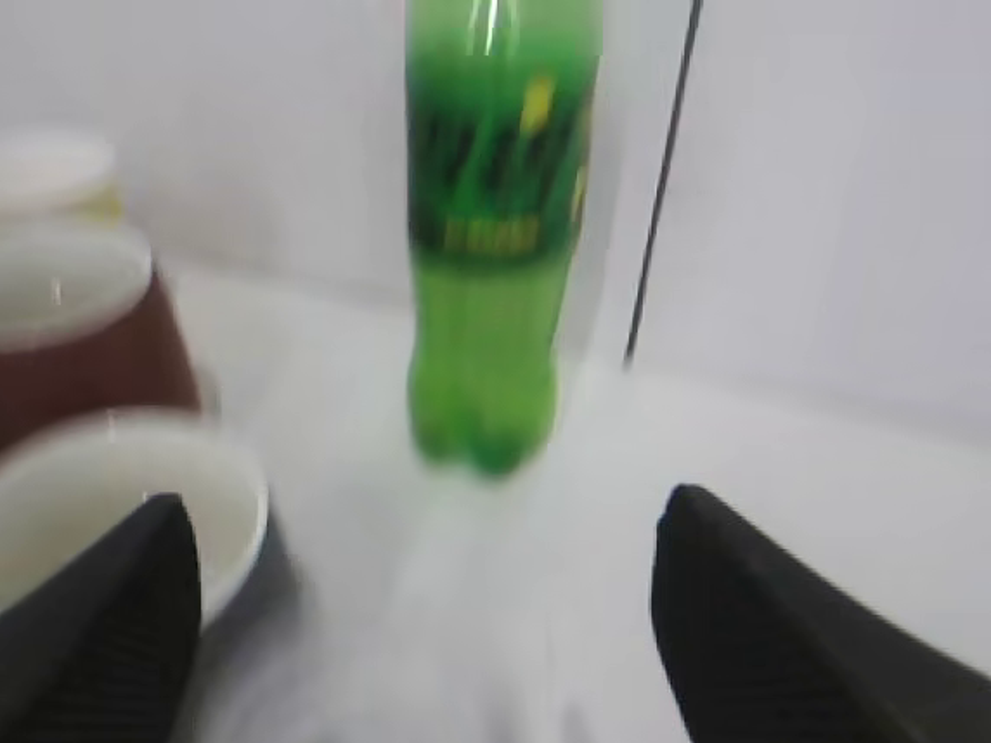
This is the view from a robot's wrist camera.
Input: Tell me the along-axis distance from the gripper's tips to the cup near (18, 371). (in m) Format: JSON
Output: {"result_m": 0.142}
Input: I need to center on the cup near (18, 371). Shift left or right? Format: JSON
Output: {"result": "left"}
